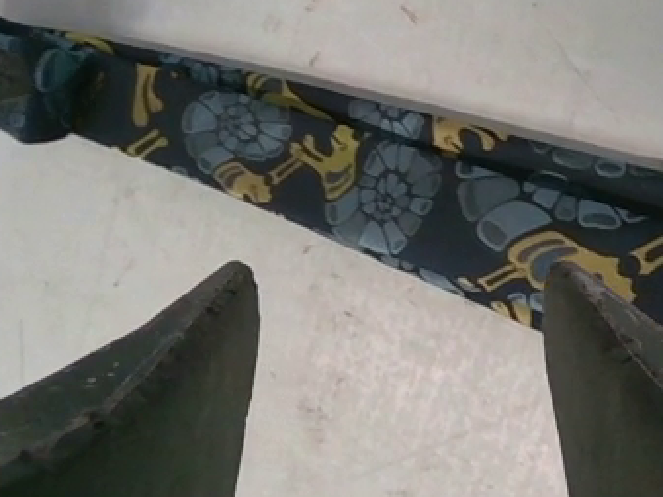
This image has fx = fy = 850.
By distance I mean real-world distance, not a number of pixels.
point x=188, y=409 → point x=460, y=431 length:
16.9 centimetres
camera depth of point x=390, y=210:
25.0 centimetres
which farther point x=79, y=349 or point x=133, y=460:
Point x=79, y=349
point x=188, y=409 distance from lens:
10.7 centimetres
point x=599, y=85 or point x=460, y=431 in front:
Point x=599, y=85
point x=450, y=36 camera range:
24.8 centimetres
